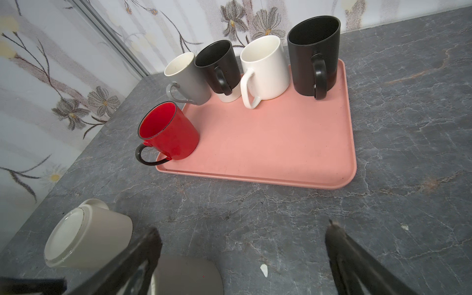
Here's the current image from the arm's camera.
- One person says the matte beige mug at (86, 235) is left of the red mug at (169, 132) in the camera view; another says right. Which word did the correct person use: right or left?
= left
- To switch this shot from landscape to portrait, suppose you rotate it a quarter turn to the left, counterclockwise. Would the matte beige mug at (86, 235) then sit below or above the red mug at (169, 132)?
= below
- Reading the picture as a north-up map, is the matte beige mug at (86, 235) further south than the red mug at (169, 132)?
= yes
